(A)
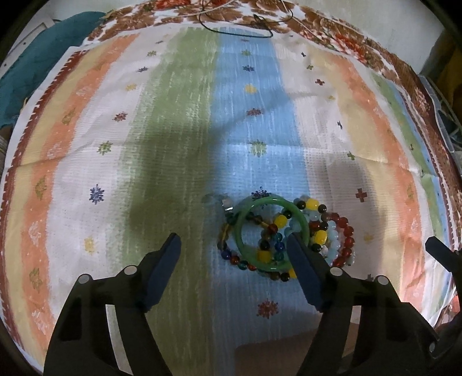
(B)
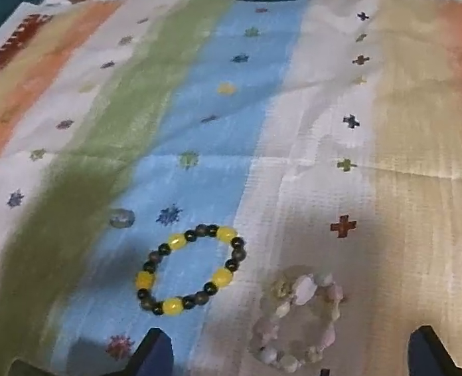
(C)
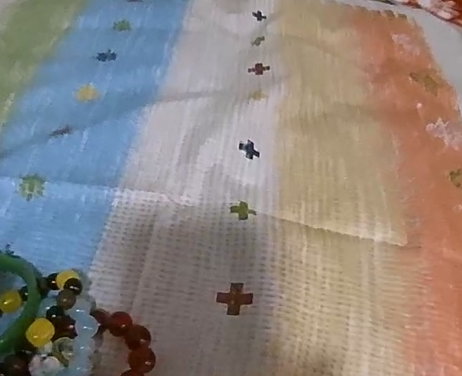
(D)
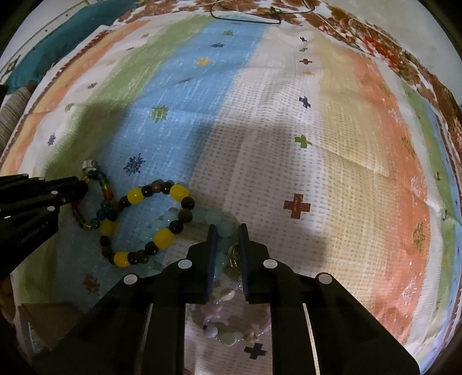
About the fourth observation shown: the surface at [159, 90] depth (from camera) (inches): 7
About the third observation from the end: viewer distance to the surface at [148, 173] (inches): 15
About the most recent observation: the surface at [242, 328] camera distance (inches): 4
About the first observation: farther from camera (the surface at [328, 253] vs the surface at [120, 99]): surface at [120, 99]
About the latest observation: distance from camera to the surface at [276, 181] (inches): 5
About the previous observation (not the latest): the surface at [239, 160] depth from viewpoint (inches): 12
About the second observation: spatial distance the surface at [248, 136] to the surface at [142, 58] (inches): 9
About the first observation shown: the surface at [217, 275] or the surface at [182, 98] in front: surface at [217, 275]
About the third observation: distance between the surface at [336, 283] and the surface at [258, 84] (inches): 7
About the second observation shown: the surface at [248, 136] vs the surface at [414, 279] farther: surface at [248, 136]
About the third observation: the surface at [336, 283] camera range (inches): 10
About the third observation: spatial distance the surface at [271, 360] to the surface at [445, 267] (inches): 6
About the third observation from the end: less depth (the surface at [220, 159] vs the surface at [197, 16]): surface at [220, 159]
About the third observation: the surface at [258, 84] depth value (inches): 14
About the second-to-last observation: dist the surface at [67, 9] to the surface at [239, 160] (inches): 12
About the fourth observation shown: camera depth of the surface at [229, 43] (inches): 9
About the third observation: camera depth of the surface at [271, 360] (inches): 8
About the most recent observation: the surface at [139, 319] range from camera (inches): 2
